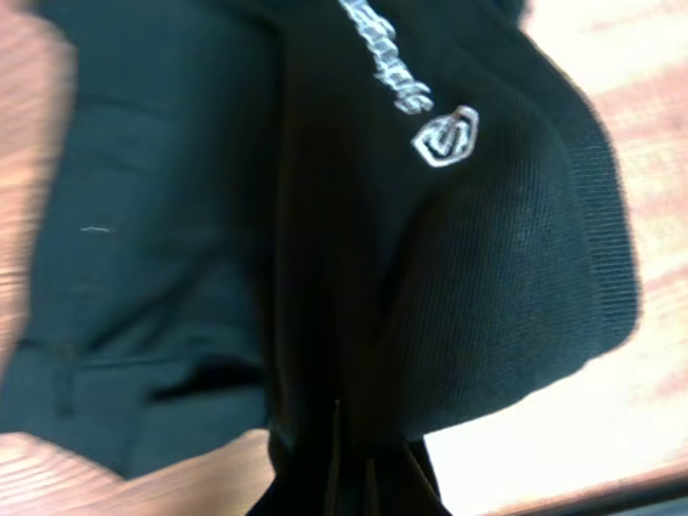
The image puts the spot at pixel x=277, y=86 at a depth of 22.3cm.
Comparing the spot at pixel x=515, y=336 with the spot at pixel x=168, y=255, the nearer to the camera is the spot at pixel x=515, y=336.
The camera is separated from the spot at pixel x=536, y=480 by 35.6cm.
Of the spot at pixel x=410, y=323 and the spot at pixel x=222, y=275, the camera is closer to the spot at pixel x=410, y=323.
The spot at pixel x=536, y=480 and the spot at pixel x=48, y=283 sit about 36.7cm from each other.
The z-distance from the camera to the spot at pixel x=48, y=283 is 26.8cm.
